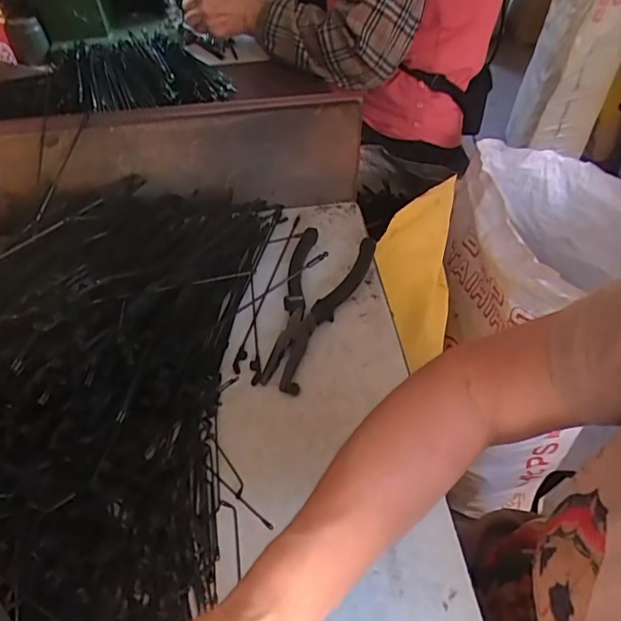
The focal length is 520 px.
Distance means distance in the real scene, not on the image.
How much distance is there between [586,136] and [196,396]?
190.7 cm

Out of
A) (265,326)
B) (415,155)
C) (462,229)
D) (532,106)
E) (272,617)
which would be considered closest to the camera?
(272,617)

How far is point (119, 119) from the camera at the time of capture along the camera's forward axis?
485 mm

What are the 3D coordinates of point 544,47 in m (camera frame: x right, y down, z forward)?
(0.779, -0.873, 1.718)

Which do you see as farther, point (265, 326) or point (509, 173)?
point (509, 173)

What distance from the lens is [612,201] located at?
2.764 feet

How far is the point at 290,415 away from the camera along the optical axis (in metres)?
0.40

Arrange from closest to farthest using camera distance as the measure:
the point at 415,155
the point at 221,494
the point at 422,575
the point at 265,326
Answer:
1. the point at 422,575
2. the point at 221,494
3. the point at 265,326
4. the point at 415,155

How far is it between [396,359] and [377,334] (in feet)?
0.11

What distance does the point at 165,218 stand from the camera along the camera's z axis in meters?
0.52

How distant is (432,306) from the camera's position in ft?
2.24

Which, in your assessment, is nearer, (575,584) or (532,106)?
(575,584)

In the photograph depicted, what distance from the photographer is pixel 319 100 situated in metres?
0.51

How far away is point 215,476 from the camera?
0.37 metres

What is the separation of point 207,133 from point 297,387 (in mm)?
265

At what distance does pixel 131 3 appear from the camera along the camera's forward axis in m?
0.92

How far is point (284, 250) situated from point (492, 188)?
450mm

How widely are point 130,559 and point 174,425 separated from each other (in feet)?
0.31

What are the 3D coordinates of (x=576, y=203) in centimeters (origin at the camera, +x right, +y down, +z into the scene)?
(45.4, -18.3, 88.1)

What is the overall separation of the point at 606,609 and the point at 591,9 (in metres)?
1.88

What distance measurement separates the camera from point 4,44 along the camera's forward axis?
2.609ft

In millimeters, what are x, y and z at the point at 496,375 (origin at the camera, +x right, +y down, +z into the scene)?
(110, 38, 304)

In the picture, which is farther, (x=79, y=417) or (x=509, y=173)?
(x=509, y=173)
